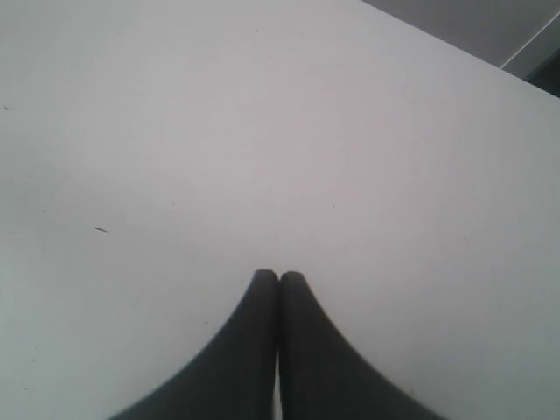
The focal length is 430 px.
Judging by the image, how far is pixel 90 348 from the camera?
265 mm

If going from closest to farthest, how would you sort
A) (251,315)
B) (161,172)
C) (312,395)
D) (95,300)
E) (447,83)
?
1. (312,395)
2. (251,315)
3. (95,300)
4. (161,172)
5. (447,83)

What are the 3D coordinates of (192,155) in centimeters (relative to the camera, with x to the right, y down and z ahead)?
(-6.7, -2.6, 33.2)

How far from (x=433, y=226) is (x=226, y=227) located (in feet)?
0.543

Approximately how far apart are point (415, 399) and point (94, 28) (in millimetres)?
374

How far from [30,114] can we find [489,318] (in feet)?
1.219

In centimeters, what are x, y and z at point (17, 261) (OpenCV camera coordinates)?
(-16.6, 4.6, 27.8)

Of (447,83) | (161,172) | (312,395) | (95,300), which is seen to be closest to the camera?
(312,395)

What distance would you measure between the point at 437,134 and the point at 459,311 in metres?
0.154

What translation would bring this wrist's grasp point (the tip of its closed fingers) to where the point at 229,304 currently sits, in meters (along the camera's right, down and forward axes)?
(-0.032, 0.045, 0.171)

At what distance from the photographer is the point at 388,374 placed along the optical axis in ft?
0.957

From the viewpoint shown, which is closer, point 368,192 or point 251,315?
point 251,315

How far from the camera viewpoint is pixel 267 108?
1.192ft

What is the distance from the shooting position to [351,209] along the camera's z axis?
338mm

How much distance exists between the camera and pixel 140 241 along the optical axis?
0.297m

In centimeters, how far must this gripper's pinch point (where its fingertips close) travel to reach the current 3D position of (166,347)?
18.1

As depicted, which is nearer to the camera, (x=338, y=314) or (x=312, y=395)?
(x=312, y=395)

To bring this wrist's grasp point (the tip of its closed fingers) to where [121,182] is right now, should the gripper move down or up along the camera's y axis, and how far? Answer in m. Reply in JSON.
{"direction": "up", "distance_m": 0.037}

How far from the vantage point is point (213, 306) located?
0.289m

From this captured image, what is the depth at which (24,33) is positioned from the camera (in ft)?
1.142

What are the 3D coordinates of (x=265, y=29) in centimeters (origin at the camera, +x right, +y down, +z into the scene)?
(-1.2, -14.8, 39.9)

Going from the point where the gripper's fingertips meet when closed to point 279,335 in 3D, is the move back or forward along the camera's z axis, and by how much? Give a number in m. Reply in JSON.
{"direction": "back", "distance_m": 0.021}

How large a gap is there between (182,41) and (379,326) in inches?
11.07

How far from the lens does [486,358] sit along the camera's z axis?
31.0 centimetres

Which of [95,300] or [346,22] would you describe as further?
[346,22]

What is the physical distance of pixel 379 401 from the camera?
6.3 centimetres

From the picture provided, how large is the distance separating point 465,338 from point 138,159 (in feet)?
0.891
